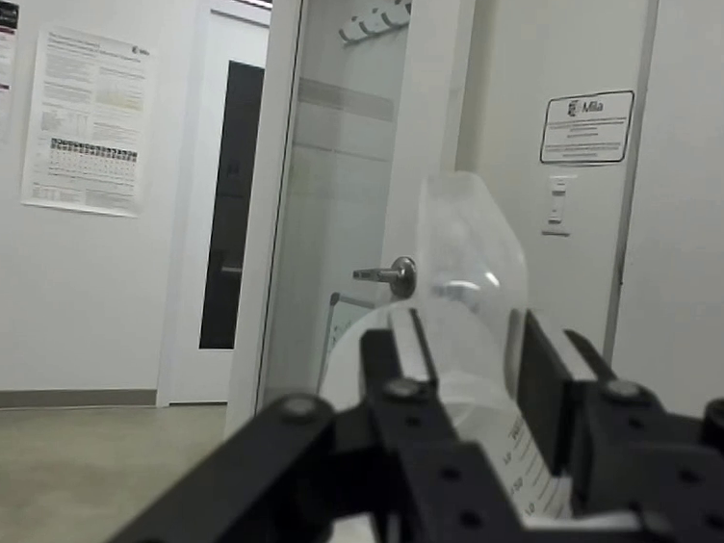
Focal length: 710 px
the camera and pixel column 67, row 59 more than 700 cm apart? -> no
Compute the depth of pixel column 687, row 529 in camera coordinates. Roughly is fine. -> It's 9 cm away.
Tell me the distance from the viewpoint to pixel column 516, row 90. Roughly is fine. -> Looks like 130 cm.
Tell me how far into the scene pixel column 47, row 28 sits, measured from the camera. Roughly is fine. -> The camera is 328 cm from pixel column 47, row 28.
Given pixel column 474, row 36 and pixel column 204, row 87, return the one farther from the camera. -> Pixel column 204, row 87, I'd say.
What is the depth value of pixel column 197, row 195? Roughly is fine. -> Approximately 372 cm.
